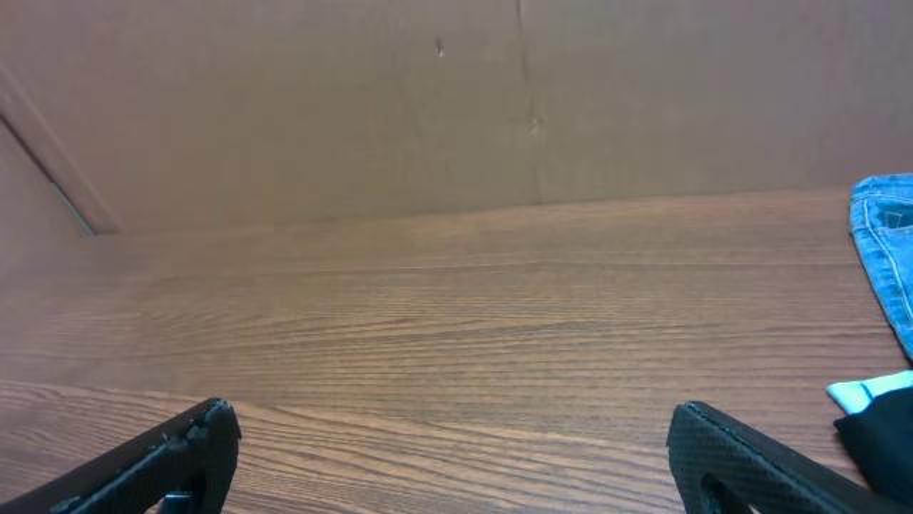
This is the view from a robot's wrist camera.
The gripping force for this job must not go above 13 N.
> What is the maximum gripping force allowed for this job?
13 N
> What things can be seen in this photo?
A brown wood-grain surface with a plain brown panel behind it, blue denim, a light blue piece and black fabric at the right edge, and two dark gripper fingers.
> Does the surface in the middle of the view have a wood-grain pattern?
Yes, it has a wood-grain pattern.
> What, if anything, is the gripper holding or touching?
The gripper isn't visibly holding anything; there is nothing between its fingers.
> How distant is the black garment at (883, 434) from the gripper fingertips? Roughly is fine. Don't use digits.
ten inches
